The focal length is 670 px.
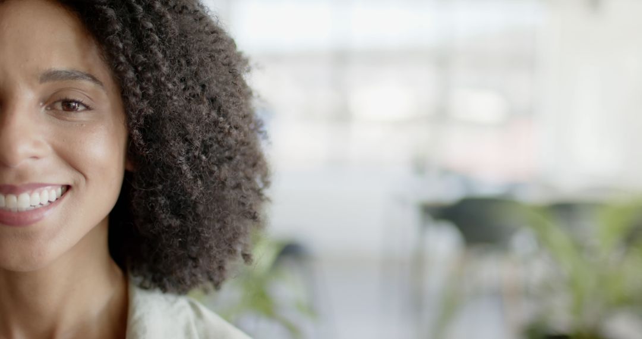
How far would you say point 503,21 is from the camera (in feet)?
19.1

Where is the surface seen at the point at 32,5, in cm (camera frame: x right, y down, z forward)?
(-44, -25, 101)

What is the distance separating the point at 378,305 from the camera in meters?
4.73

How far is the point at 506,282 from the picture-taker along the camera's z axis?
479cm

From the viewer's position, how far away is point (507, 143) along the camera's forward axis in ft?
19.1

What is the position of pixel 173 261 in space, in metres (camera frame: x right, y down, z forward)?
(-0.27, 0.17, 1.25)

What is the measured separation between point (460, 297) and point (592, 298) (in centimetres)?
140

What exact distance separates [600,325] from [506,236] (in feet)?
2.45

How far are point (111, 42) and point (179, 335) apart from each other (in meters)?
0.50

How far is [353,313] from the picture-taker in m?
4.44

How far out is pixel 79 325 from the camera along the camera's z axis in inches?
45.4

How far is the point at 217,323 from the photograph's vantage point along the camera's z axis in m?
1.18

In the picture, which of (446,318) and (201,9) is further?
(446,318)

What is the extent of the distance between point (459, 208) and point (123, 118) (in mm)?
2923

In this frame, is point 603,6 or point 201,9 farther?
point 603,6

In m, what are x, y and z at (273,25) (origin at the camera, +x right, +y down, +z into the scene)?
(-0.41, -1.25, 5.79)

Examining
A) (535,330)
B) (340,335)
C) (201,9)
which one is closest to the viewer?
(201,9)

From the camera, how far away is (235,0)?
5797 mm

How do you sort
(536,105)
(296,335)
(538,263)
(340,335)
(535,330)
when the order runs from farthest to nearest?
1. (536,105)
2. (538,263)
3. (340,335)
4. (535,330)
5. (296,335)

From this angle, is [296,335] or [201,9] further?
[296,335]

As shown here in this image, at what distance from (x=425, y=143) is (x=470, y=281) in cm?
155

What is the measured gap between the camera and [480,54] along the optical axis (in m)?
5.84

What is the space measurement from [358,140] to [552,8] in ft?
6.59
